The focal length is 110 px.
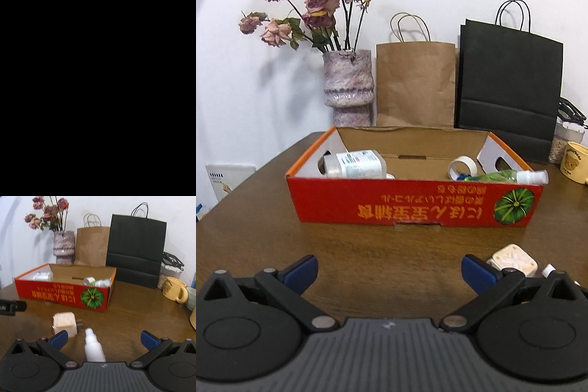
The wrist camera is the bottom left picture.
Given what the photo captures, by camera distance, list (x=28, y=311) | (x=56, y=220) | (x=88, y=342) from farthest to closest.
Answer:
1. (x=56, y=220)
2. (x=28, y=311)
3. (x=88, y=342)

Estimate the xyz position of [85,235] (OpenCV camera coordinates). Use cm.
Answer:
(-7.1, -33.0, 56.5)

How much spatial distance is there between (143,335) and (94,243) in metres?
0.54

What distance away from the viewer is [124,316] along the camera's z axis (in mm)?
281

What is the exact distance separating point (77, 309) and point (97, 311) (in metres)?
0.06

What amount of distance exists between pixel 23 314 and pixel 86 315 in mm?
178

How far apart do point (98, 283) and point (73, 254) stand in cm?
46.9

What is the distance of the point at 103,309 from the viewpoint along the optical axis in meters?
0.29

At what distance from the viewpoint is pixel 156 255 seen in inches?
16.70

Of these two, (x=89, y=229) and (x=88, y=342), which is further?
(x=89, y=229)

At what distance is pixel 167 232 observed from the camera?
0.44 meters

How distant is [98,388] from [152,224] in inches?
21.36

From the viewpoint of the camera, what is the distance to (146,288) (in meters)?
0.47

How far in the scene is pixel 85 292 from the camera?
0.28 meters

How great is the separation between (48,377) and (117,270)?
0.52m

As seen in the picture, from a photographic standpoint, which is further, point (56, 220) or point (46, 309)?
point (56, 220)

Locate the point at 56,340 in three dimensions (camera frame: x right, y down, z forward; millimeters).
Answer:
(-42, 44, 98)

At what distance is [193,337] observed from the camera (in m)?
0.20

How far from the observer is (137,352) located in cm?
17.9

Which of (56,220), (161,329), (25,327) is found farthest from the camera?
(56,220)

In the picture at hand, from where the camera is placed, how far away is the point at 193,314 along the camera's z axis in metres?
0.25

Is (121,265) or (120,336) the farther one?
(121,265)

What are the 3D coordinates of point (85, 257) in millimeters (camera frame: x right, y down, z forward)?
(-72, -205, 602)
